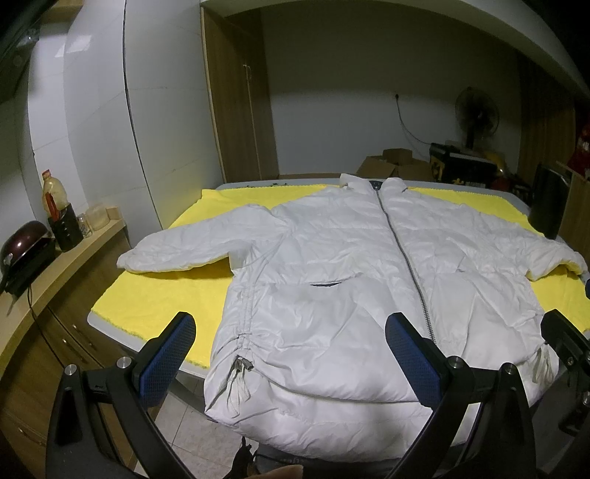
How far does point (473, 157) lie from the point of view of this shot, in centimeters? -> 129.7 cm.
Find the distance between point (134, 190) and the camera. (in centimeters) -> 62.8 cm.
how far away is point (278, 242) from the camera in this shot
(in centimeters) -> 46.1 cm.
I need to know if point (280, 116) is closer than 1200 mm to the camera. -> No.
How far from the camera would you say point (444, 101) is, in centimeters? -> 138.9 cm.
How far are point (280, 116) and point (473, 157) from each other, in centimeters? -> 177.2 cm.
